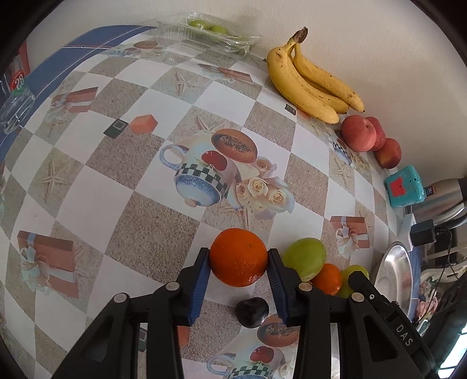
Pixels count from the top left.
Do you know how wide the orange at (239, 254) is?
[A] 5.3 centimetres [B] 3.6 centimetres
[B] 3.6 centimetres

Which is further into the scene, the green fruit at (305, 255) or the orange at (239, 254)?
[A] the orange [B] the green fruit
[B] the green fruit

